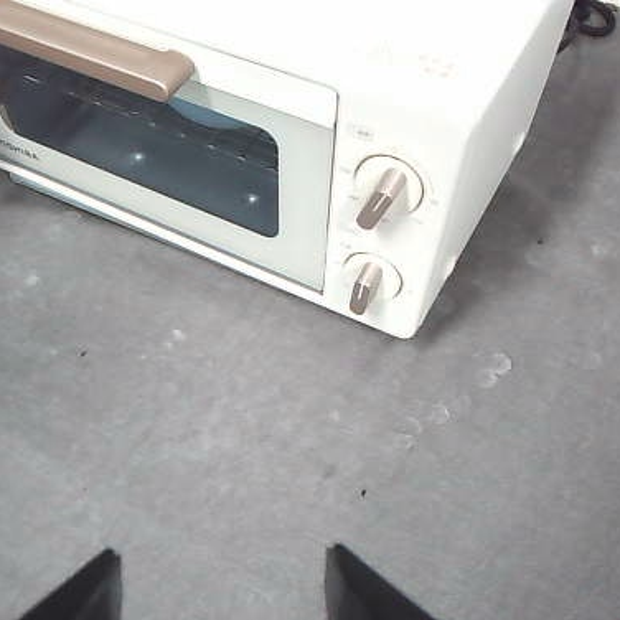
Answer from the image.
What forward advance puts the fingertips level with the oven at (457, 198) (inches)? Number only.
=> 11.0
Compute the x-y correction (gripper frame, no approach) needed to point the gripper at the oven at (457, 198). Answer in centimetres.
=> right 11.8 and up 2.8
